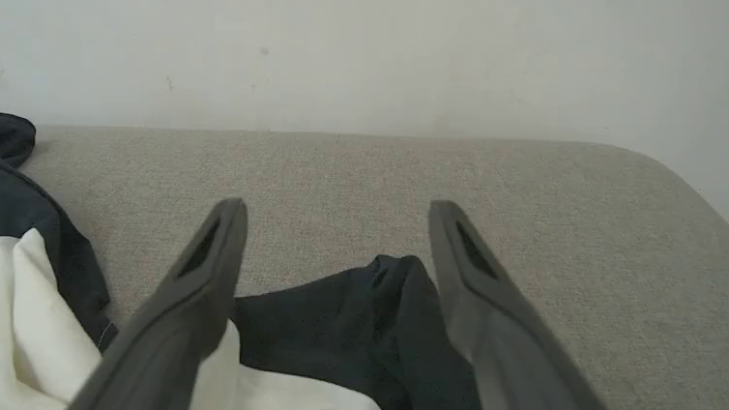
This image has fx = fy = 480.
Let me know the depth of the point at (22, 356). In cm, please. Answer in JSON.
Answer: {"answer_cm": 23.0}
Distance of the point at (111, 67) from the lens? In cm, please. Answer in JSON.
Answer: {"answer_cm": 55.4}
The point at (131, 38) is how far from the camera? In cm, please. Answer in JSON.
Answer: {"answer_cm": 52.9}
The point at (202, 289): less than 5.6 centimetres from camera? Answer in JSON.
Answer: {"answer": false}
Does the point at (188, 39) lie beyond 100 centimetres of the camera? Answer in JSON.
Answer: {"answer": false}
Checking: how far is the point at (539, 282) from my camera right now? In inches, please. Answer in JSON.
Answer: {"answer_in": 12.9}
